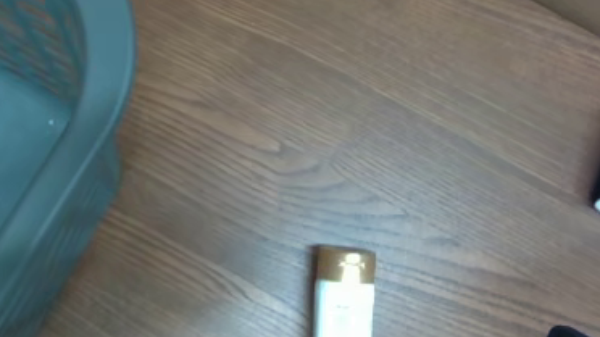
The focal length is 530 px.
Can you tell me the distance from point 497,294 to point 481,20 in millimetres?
262

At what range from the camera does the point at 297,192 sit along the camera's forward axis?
473mm

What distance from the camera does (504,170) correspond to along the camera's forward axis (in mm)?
507

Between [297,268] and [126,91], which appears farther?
[297,268]

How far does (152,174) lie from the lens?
17.90 inches

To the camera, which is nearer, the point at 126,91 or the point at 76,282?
the point at 126,91

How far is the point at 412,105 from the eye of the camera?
503 millimetres

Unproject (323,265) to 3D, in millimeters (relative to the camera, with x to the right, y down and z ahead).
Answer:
(19, 82, 448)

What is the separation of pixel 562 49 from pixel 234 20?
1.056ft

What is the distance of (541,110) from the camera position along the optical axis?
522mm

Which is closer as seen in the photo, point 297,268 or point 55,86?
point 55,86

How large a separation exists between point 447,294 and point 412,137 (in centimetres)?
14.5

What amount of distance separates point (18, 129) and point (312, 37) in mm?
276

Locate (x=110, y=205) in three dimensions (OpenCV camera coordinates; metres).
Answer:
(-0.165, 0.032, 0.443)

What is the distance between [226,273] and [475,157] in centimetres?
25.4

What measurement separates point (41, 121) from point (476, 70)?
1.324ft

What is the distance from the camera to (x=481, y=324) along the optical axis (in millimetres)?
481

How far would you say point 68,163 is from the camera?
0.598 feet

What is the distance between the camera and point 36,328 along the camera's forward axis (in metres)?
0.396

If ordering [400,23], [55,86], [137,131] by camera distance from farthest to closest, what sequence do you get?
1. [400,23]
2. [137,131]
3. [55,86]

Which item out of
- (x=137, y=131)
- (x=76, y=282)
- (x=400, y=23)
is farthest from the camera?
(x=400, y=23)

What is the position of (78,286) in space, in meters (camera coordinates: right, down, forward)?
(-0.189, 0.100, 0.429)

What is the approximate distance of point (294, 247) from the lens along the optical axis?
464mm
